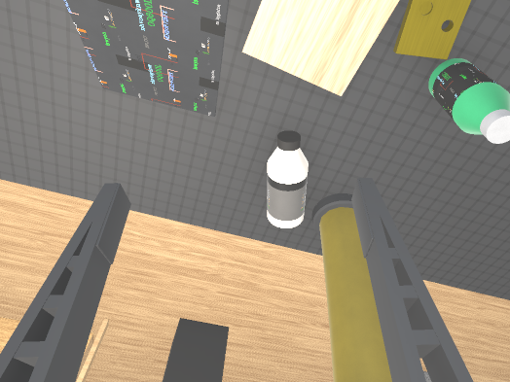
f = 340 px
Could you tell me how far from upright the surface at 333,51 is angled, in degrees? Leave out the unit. 90
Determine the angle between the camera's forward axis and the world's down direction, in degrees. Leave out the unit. 40
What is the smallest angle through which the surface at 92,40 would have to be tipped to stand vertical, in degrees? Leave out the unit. 57
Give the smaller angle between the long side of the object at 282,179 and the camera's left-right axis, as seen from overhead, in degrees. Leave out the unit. 89
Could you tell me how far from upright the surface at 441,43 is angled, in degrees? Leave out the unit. 90
